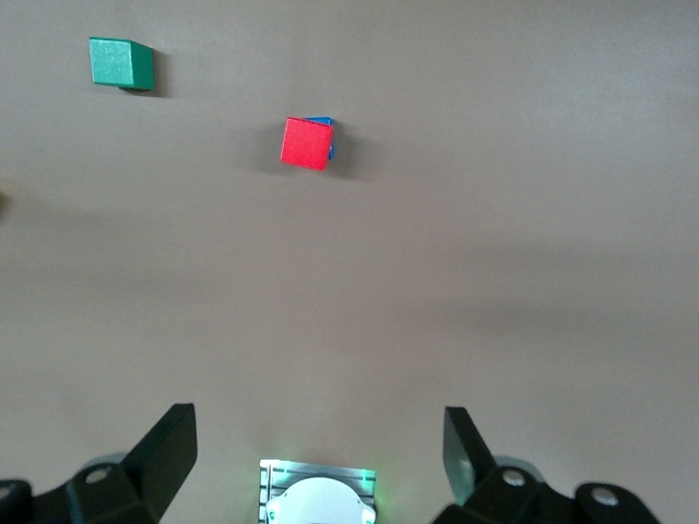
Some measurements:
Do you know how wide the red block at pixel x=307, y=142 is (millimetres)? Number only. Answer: 51
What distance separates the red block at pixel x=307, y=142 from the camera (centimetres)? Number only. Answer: 46.1
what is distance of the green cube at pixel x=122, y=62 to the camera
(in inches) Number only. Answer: 19.0
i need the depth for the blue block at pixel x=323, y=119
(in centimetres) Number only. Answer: 50.6
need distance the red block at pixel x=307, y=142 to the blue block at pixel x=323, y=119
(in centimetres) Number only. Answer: 6.2
